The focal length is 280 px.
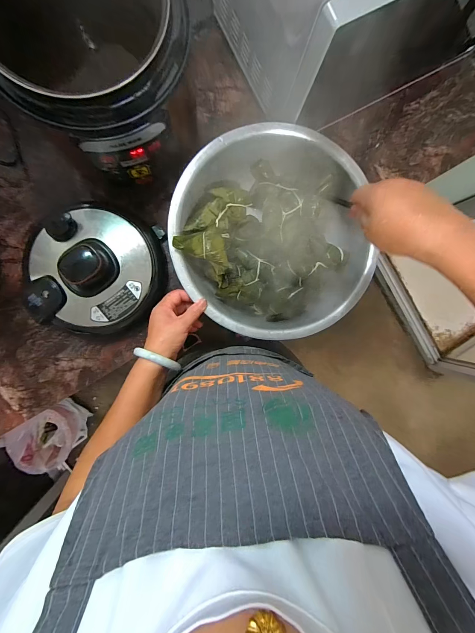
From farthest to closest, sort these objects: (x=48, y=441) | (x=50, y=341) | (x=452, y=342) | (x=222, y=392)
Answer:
1. (x=452, y=342)
2. (x=48, y=441)
3. (x=50, y=341)
4. (x=222, y=392)

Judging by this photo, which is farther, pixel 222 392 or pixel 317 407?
pixel 222 392

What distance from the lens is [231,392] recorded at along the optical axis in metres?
0.301

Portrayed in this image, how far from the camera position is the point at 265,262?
1.667 feet

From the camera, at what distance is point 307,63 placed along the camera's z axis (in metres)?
0.376

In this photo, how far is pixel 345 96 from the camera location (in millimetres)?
605

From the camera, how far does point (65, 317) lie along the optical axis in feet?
1.680

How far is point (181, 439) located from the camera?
24.7cm

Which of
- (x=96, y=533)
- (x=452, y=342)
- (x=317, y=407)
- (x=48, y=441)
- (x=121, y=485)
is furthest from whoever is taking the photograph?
(x=452, y=342)

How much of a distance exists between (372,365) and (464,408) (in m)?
0.415

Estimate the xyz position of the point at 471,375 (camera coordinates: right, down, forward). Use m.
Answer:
(1.016, 0.255, 1.216)

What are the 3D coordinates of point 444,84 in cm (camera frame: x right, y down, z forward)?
(45.6, -51.2, 61.7)

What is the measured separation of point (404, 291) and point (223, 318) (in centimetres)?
120.6

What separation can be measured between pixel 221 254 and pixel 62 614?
0.435 metres

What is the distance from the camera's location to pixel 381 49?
0.545m

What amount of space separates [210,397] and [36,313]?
430mm

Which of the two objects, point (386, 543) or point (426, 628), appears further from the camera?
point (386, 543)

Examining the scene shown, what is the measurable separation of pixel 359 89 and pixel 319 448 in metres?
0.719

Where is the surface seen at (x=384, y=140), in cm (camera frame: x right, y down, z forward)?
(31.9, -38.2, 60.7)

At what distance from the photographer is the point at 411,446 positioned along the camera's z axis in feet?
4.938

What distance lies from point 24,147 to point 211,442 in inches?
26.12

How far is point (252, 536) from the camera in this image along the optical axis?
183 mm

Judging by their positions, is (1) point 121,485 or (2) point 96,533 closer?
(2) point 96,533
